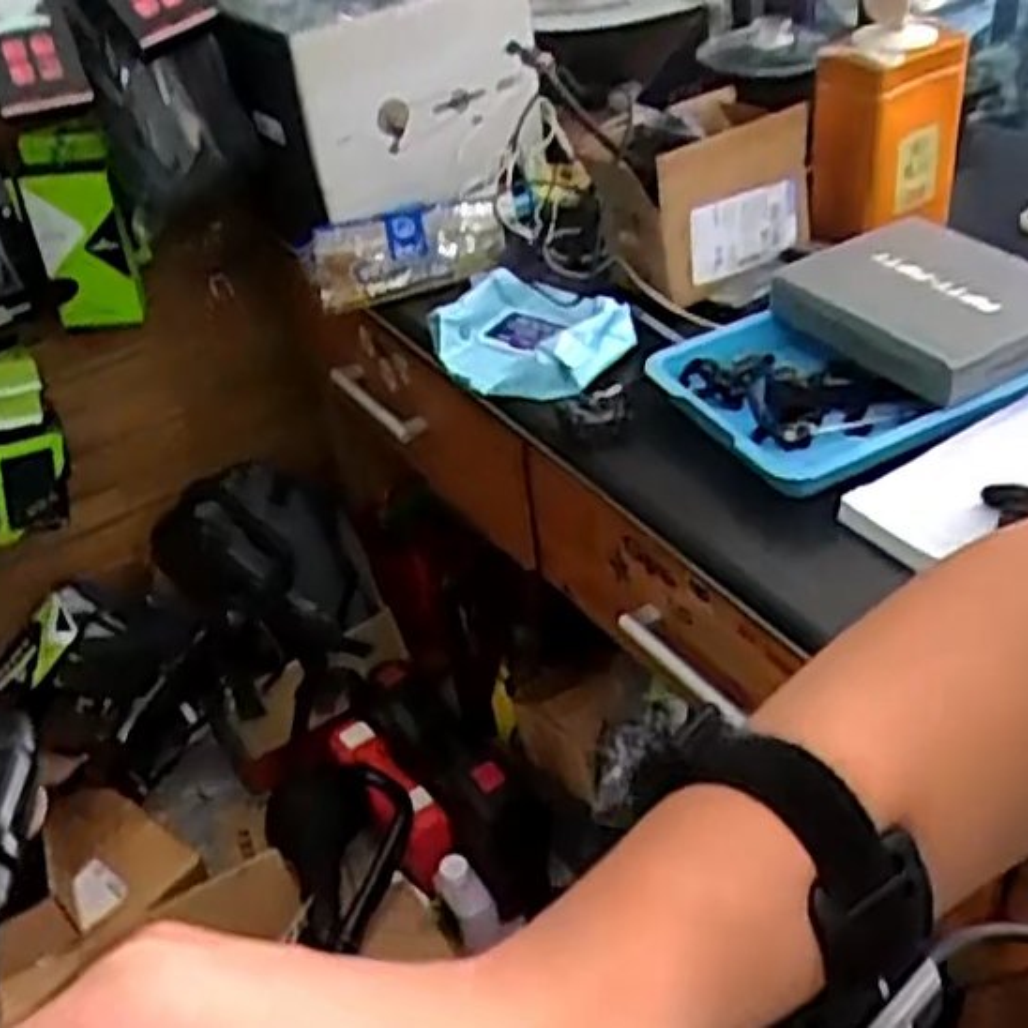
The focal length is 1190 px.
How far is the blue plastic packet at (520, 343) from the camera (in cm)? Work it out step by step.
Endpoints: (429, 314), (614, 364)
Physical size ≈ 17.5 cm
Apparent size = √((614 - 429)² + (364 - 314)²) = 192 px
Distance = focal length · physical size / apparent size = 1190 · 17.5 / 192 = 108.5 cm
